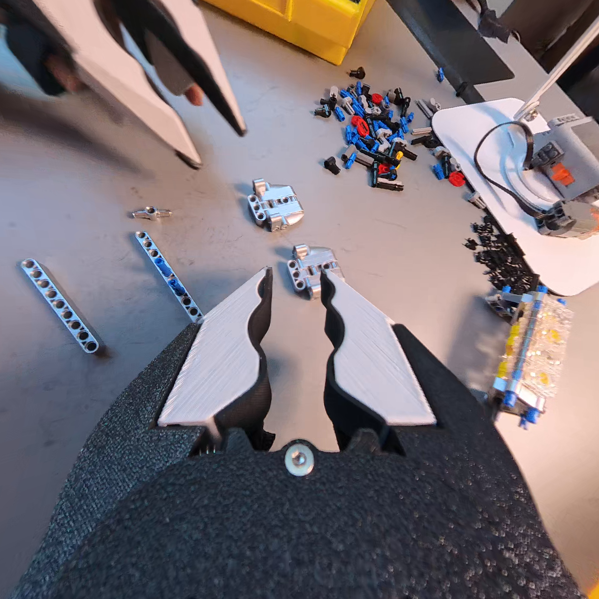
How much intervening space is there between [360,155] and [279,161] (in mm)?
74

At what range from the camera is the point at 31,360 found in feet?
0.47

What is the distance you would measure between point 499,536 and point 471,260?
0.23 m

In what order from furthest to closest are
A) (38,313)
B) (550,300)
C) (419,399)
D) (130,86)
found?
(550,300)
(38,313)
(130,86)
(419,399)

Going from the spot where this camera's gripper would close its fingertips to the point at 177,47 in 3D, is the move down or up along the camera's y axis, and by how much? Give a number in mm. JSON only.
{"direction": "up", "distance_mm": 134}

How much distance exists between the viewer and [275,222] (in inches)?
7.23

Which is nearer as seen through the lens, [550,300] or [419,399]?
[419,399]

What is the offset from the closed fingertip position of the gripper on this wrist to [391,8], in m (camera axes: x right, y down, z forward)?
(0.120, -0.364, 0.174)

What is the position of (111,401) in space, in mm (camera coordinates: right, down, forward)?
(-107, 58, 143)

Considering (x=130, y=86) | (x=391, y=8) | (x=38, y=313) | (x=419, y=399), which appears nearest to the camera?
(x=419, y=399)

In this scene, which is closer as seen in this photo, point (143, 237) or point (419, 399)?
point (419, 399)

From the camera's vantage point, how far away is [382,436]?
0.06m

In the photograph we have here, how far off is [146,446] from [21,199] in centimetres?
21.2

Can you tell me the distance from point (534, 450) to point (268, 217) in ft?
0.84

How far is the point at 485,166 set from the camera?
258 millimetres

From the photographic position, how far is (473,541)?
4.2 cm

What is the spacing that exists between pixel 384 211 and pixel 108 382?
0.24m

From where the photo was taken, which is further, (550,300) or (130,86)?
(550,300)

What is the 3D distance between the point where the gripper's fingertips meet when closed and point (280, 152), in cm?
13.5

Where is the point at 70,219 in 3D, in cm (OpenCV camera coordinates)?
(-15.5, -5.4, 17.0)

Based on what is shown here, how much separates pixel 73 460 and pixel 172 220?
153 mm

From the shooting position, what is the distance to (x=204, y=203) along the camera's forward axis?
192mm

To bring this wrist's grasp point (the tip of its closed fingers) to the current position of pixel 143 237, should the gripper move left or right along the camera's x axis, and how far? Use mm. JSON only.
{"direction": "left", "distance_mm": 104}

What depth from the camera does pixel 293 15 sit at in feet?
0.76

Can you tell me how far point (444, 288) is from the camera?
8.20 inches

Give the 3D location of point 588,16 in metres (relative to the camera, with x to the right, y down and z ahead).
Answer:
(1.696, -1.664, 1.476)

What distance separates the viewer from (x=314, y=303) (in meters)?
0.18
